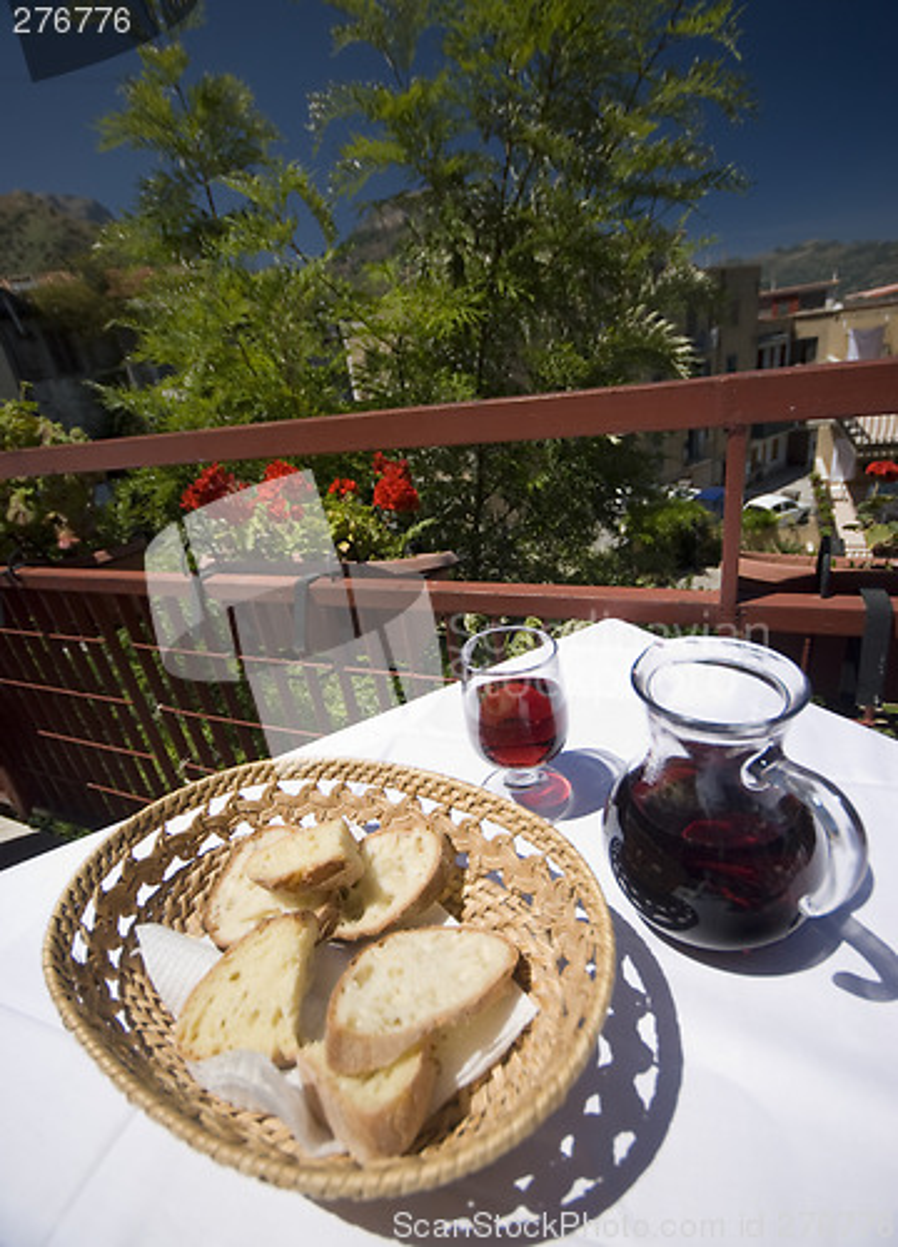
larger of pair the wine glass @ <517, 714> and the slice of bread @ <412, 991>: wine glass
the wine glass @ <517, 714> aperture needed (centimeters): 6.3
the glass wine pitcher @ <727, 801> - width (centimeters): 14.2
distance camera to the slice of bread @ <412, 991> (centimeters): 29.7
